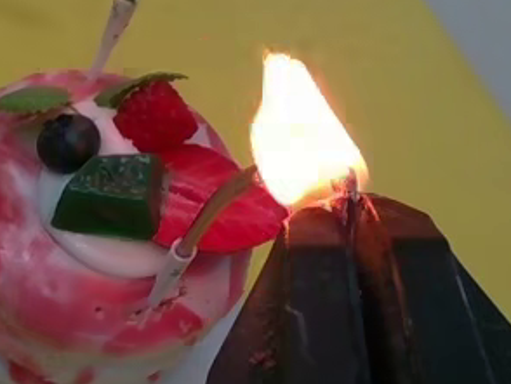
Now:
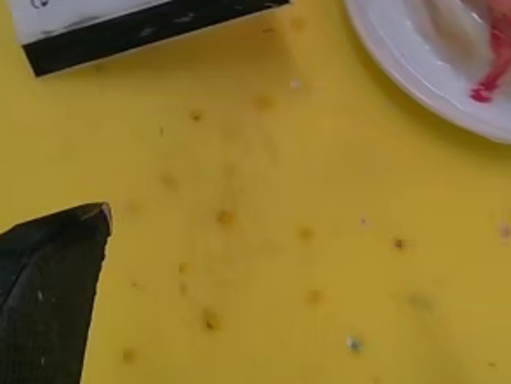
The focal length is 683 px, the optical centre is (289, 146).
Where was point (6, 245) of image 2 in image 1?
on the gripper
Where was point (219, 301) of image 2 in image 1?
out of view
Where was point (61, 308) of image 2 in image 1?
on the gripper
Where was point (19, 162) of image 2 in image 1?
out of view
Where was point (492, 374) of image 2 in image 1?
out of view
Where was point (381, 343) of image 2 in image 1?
out of view
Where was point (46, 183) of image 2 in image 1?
out of view
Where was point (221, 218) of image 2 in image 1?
out of view
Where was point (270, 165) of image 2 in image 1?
out of view
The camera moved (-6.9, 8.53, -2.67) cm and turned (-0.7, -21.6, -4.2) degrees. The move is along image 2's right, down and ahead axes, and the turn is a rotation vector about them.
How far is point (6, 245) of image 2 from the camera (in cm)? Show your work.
In image 1: it moves with the camera, so can't triangulate
Depth ≈ 7.6 cm
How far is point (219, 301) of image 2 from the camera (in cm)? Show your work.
In image 1: out of view, so can't triangulate
Depth ≈ 18.6 cm
